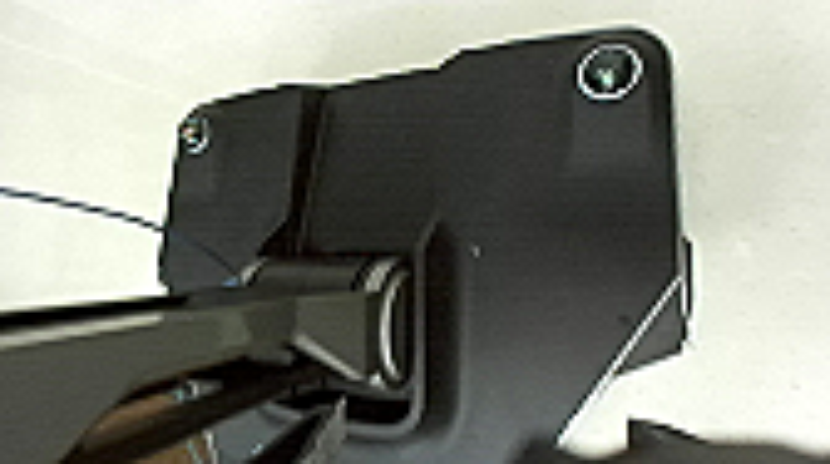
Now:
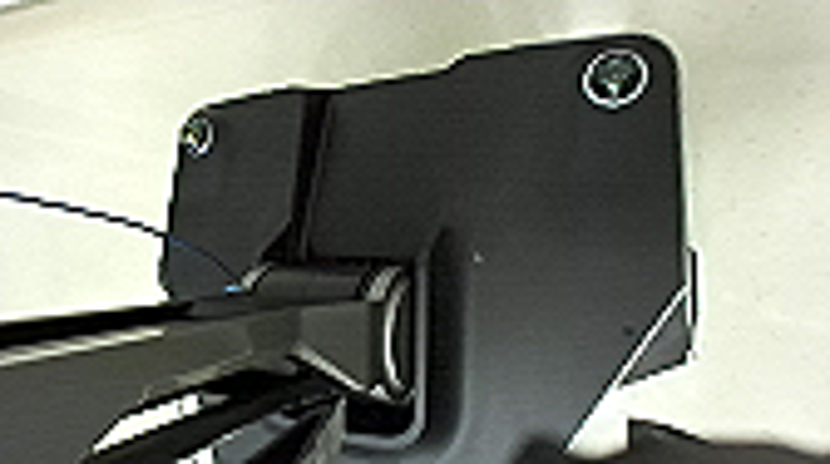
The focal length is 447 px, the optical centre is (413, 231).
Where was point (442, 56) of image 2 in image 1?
[440, 52]
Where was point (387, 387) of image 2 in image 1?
[384, 376]
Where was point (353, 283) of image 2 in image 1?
[348, 278]
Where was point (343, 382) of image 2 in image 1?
[340, 372]
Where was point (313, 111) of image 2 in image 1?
[310, 108]
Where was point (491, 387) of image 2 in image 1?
[487, 378]
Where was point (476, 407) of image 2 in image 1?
[473, 398]
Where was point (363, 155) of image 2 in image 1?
[360, 150]
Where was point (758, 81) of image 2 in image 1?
[753, 76]
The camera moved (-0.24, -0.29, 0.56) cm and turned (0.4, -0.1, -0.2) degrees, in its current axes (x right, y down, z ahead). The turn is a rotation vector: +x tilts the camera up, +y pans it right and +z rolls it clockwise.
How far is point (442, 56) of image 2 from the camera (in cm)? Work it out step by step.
In image 1: (440, 52)
Lens distortion: small
With the camera's turn undone = (440, 52) rotated by (-0.4, 0.1, 0.2) degrees = (441, 56)
Parallax in x = 441 − 442 = -1 px, too small to triangulate
Depth ≈ 78.0 cm
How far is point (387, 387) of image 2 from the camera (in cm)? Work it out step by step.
In image 1: (384, 376)
Lens distortion: small
With the camera's turn undone = (384, 376) rotated by (-0.4, 0.1, 0.2) degrees = (384, 379)
Parallax in y = 379 − 387 = -8 px, too small to triangulate
Depth ≈ 38.4 cm
